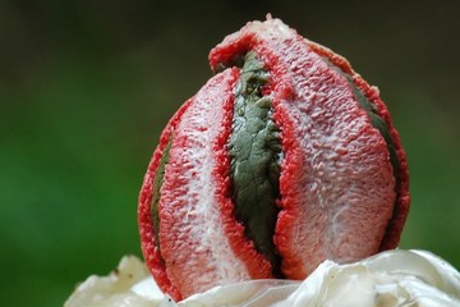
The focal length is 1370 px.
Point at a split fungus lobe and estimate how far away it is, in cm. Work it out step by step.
Position in the image: (272, 169)
Endpoints: (150, 269), (372, 87)
Apparent size = √((372 − 150)² + (269 − 87)²) = 287 px
Real size ≈ 2.9 cm
Distance from the camera = focal length × real size / apparent size = 1370 × 2.9 / 287 = 13.8 cm
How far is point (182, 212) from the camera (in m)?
0.141
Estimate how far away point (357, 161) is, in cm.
14.0
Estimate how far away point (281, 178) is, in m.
0.138
